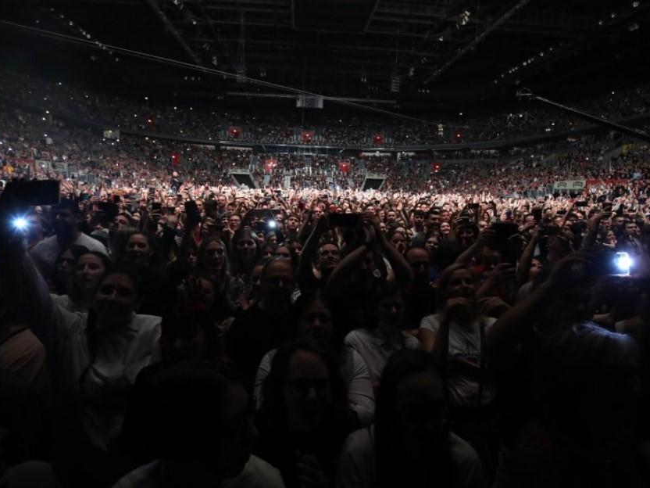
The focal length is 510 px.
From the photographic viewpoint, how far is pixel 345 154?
5421 cm

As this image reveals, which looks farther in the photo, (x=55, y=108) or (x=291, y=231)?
(x=55, y=108)

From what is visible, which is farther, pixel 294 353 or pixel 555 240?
pixel 555 240

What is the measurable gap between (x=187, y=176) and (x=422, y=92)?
22684mm

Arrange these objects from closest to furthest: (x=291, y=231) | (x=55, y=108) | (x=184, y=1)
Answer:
(x=291, y=231), (x=184, y=1), (x=55, y=108)

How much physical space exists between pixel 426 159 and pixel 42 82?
35.0 meters

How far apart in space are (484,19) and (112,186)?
68.8 ft

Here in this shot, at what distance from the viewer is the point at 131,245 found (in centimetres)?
436

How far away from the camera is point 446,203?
13.7 metres

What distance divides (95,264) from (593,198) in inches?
861

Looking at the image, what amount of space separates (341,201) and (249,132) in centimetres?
3797

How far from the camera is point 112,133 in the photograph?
38.2 m

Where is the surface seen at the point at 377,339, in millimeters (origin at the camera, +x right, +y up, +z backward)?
(311, -564, -2993)

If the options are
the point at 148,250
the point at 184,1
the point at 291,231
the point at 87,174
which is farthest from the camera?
the point at 87,174

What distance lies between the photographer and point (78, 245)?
13.5ft

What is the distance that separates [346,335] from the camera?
125 inches

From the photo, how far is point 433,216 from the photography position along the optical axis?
8.17 metres

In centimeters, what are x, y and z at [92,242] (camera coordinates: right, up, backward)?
(-224, 1, -491)

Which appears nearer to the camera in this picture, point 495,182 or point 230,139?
point 495,182

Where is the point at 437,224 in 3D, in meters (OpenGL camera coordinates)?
(1.72, 0.30, -7.76)

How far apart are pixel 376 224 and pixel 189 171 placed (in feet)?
156

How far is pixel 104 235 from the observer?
260 inches

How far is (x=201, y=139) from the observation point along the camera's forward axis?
51.5 metres
